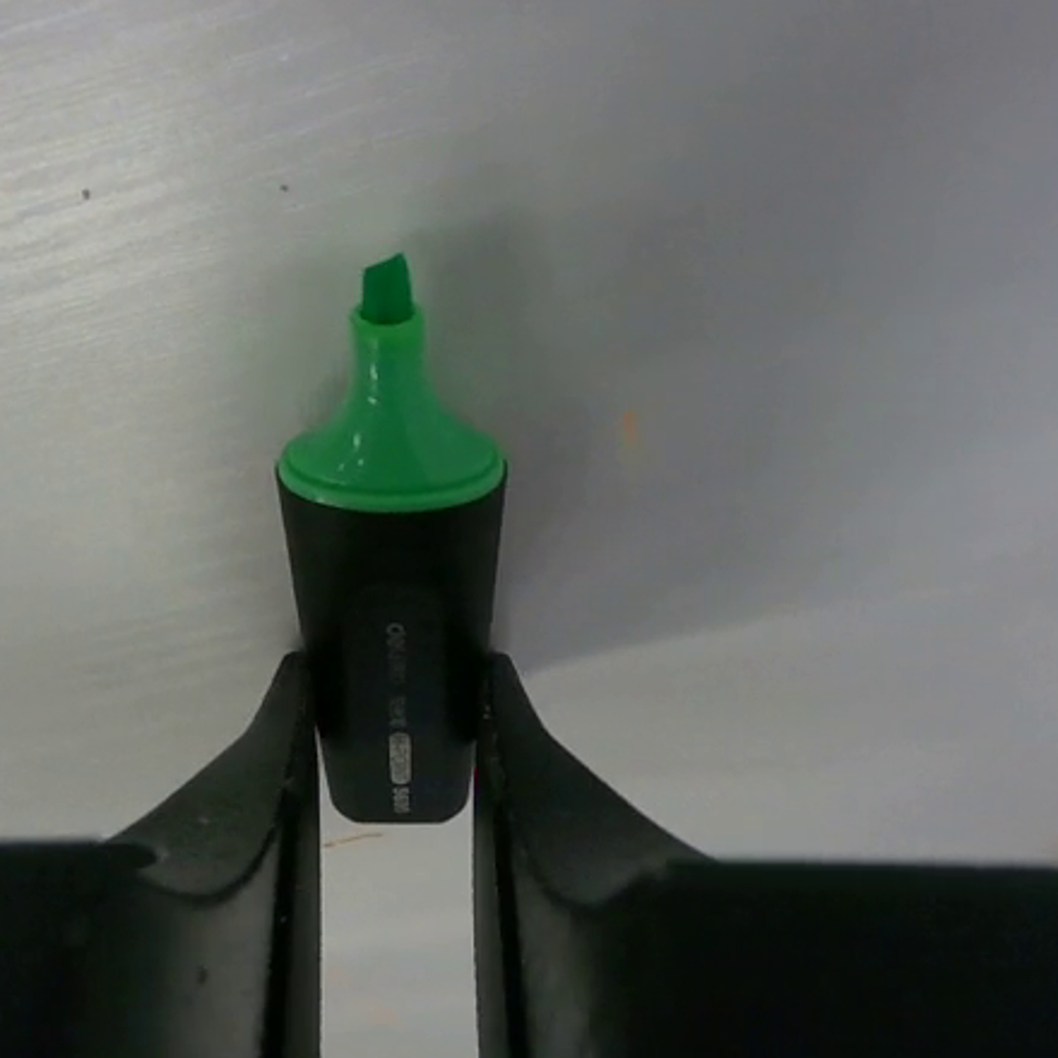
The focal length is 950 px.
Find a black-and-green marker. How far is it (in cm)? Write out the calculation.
Pixel: (388, 486)
Edge pixels: (289, 557), (498, 527)
Span in the image = √((498 − 289)² + (557 − 527)²) = 211 px
True span ≈ 2.6 cm
Depth = focal length × true span ÷ span in the image = 950 × 2.6 ÷ 211 = 11.7 cm
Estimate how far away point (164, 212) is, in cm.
10.0
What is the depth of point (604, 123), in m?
0.094
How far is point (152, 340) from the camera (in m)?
0.109
